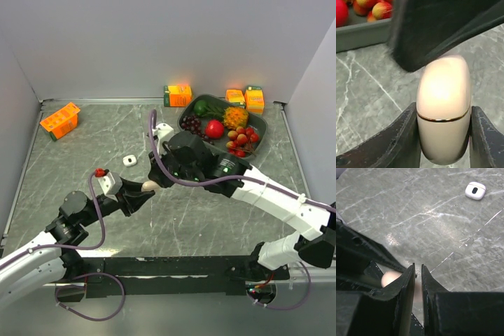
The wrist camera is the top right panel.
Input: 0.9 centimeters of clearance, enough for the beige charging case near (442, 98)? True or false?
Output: False
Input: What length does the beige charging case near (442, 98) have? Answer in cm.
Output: 4.7 centimeters
